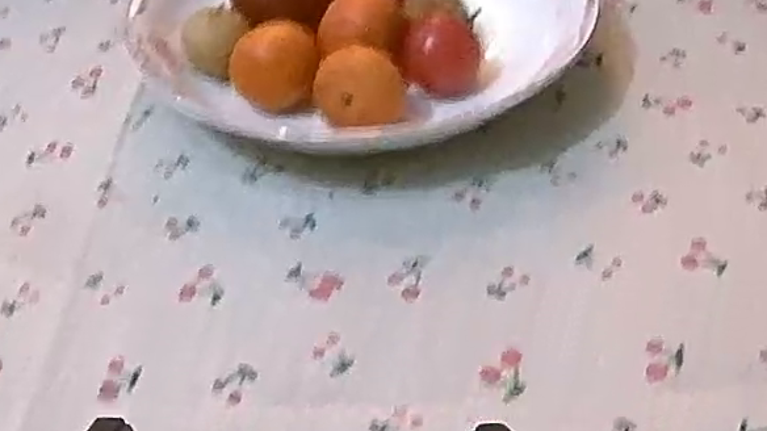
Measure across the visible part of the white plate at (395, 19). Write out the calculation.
Physical size ≈ 17.7 cm
Edge pixels: (128, 19), (596, 19)
Size in the image = 596 - 128 = 468 px
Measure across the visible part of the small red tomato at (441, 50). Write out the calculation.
Physical size ≈ 3.0 cm
Edge pixels: (441, 15), (441, 97)
Size in the image = 97 - 15 = 82 px
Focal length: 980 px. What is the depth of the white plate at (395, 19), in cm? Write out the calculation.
Distance = focal length · physical size / size in the image = 980 · 17.7 / 468 = 37.1 cm
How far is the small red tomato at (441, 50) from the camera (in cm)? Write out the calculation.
Distance = focal length · physical size / size in the image = 980 · 3.0 / 82 = 35.9 cm
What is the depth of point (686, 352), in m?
0.260
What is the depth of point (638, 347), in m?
0.264
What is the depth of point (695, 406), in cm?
24.5
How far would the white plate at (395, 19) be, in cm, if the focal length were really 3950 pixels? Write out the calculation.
Distance = focal length · physical size / size in the image = 3950 · 17.7 / 468 = 149.4 cm
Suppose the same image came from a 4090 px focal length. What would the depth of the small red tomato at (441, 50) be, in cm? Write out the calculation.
Distance = focal length · physical size / size in the image = 4090 · 3.0 / 82 = 149.6 cm
